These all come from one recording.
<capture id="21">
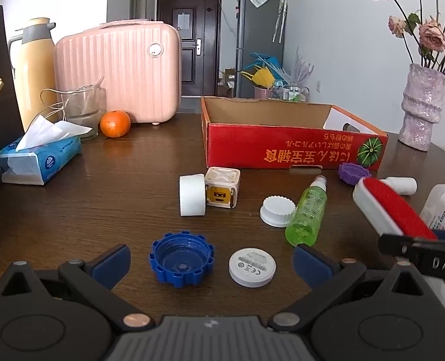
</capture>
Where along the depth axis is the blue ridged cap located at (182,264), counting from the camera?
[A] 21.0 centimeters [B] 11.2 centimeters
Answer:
A
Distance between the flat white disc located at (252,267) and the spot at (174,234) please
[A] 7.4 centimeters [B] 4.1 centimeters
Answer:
A
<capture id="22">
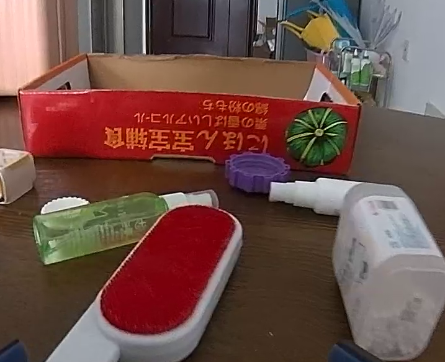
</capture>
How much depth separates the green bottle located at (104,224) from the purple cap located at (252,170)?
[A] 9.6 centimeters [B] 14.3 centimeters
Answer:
A
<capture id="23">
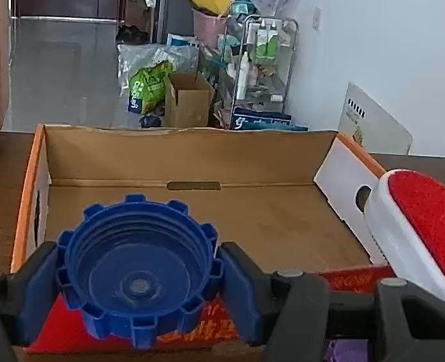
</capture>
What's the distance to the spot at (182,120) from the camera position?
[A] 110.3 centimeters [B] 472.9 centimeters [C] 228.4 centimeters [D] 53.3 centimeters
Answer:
C
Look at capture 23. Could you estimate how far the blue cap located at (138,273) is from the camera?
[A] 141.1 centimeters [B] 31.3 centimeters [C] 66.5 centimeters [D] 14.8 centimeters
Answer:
D
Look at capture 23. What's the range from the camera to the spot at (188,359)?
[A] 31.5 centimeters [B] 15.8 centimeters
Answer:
A
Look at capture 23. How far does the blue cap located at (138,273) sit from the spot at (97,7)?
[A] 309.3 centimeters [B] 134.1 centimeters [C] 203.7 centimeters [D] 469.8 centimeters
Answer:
D
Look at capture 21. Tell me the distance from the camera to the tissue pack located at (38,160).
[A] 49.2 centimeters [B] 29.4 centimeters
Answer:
B
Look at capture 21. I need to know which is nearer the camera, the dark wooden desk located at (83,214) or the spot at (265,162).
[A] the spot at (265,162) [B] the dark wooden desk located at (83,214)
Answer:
B
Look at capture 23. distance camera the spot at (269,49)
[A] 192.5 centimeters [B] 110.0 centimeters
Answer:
A
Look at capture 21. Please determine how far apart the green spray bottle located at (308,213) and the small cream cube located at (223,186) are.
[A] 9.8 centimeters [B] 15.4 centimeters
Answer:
A
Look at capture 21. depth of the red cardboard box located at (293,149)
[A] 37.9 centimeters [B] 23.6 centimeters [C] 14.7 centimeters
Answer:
A
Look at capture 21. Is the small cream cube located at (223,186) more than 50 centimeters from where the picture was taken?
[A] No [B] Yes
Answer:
A
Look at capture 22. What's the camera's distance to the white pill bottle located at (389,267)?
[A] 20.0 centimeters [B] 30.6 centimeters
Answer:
A
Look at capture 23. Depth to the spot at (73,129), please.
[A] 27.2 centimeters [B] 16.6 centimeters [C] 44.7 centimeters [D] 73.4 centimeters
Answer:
C
